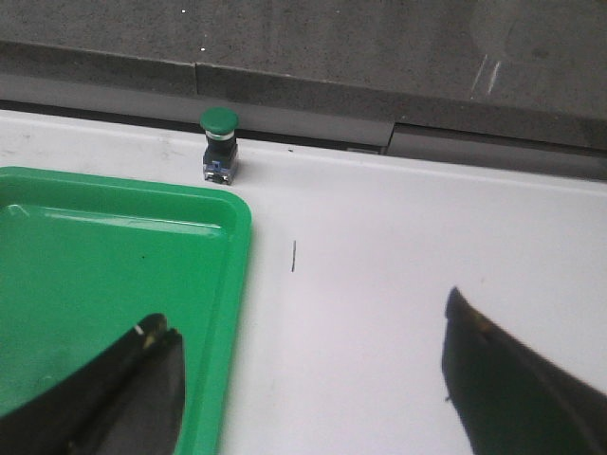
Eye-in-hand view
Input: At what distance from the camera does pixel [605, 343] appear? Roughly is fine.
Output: 44 cm
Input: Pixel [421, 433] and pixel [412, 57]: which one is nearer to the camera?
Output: pixel [421, 433]
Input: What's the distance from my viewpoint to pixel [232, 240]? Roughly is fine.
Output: 43 cm
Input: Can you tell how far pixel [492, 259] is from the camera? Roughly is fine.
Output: 49 cm
